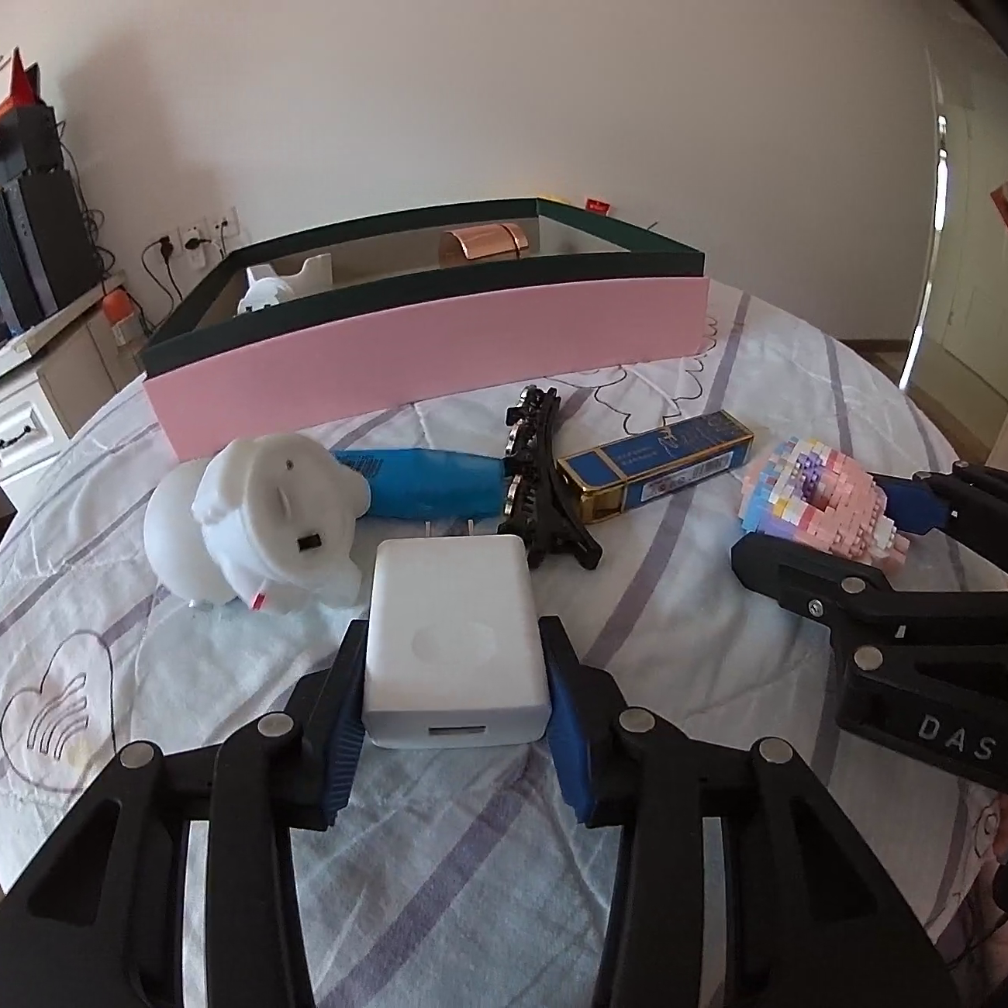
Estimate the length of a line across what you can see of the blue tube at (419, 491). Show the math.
Real size ≈ 2.6 cm
Endpoints: (419, 447), (419, 522)
Size in the image = 522 − 447 = 75 px
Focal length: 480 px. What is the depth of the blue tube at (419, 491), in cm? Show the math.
Distance = focal length × real size ÷ size in the image = 480 × 2.6 ÷ 75 = 16.6 cm
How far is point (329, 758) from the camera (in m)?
0.070
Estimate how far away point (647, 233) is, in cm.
23.2
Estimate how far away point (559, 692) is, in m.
0.087
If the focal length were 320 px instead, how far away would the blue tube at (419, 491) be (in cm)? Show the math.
Distance = focal length × real size ÷ size in the image = 320 × 2.6 ÷ 75 = 11.1 cm
